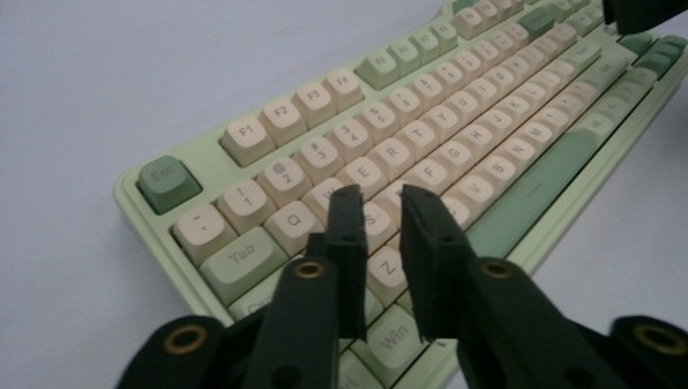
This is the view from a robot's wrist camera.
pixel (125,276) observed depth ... 150 mm
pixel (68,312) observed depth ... 140 mm
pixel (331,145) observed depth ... 157 mm
